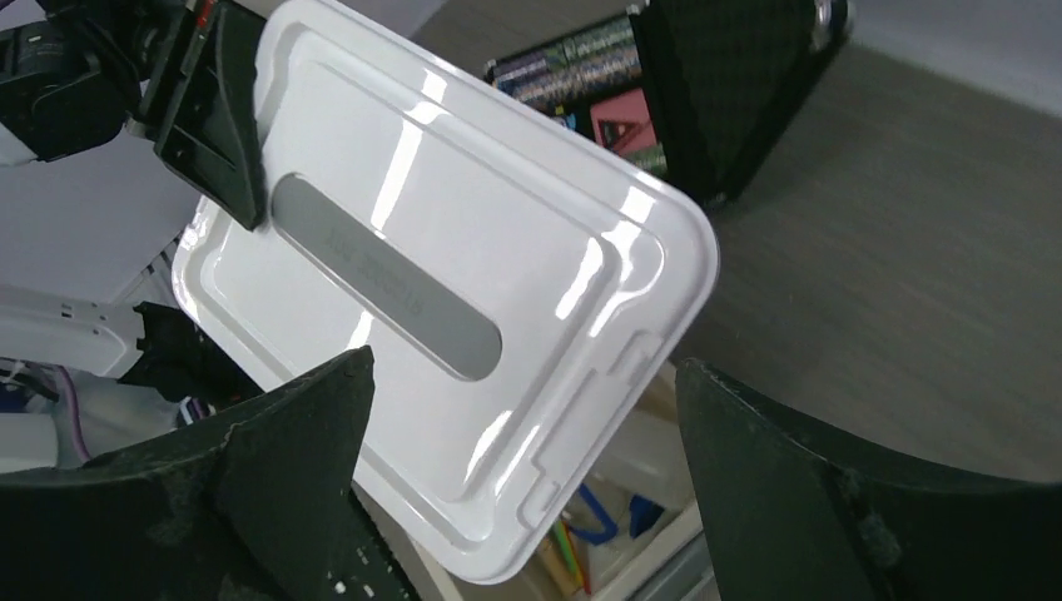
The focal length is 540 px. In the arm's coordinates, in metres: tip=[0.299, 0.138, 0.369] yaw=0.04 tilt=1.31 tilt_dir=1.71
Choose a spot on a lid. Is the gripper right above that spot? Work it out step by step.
Lid: pixel (470, 244)
Going straight down, the gripper lands at: (609, 427)
Error right in the image ≈ -0.055 m
Error up in the image ≈ 0.084 m
Image right, in the arm's axes = (cos(yaw), sin(yaw)) = (cos(0.04), sin(0.04)) = (0.999, 0.040)
Image up, in the arm's axes = (-sin(yaw), cos(yaw)) = (-0.040, 0.999)
Move = error right × image right + error up × image up = -0.055 × (0.999, 0.040) + 0.084 × (-0.040, 0.999) = (-0.058, 0.082) m
Target = tip + move = (0.299, 0.138) + (-0.058, 0.082) = (0.241, 0.220) m
Distance to move = √((-0.058)² + 0.082²) = 0.100 m
Lined up (within 0.02 m)? 0.100 ≥ 0.02, so no
